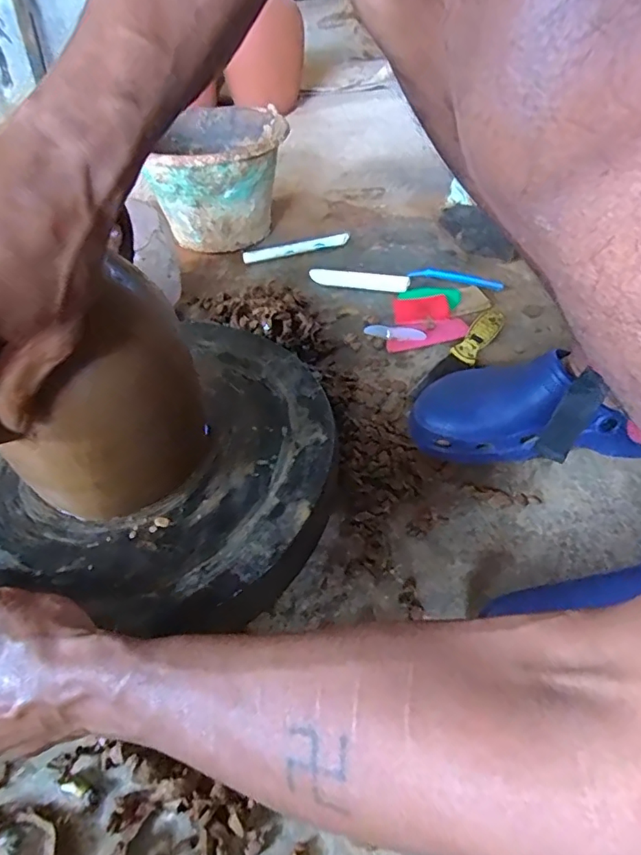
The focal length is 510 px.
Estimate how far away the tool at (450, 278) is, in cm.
75.7
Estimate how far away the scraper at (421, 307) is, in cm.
70.3
